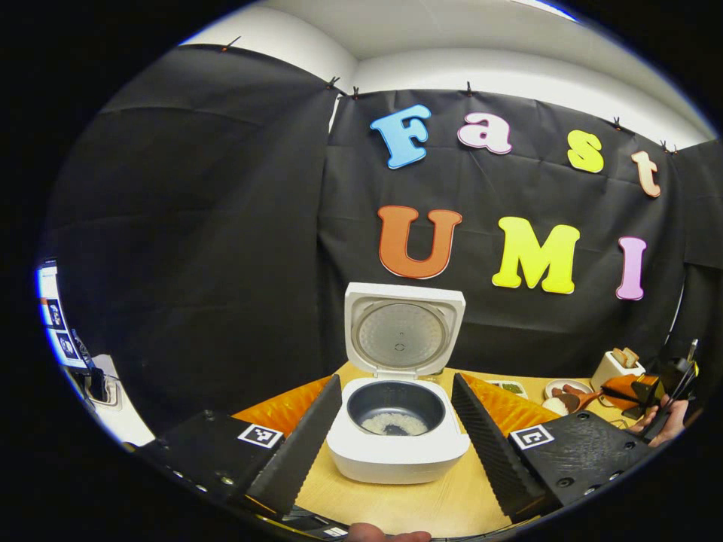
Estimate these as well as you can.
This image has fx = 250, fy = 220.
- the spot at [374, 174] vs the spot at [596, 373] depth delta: 444 mm
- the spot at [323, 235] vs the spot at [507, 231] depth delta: 225 mm
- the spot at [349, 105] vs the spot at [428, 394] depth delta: 440 mm
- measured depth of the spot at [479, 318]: 757 mm
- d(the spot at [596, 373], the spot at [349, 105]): 1605 mm
